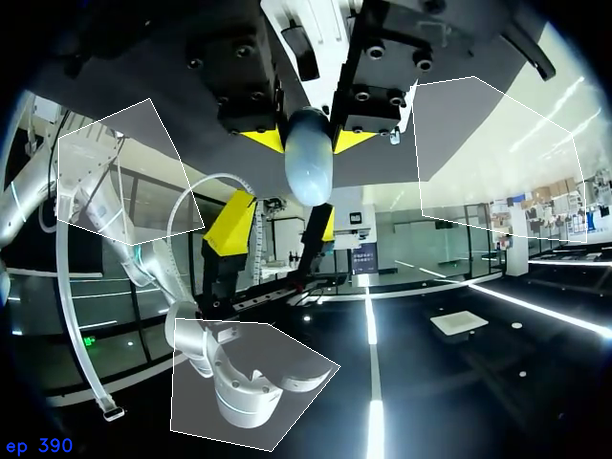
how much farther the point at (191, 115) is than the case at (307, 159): 156 millimetres
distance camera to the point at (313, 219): 193 millimetres
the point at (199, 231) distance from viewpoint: 2807 millimetres
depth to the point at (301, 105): 265 millimetres
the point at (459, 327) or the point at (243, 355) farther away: The point at (459, 327)
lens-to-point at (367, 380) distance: 2028 millimetres
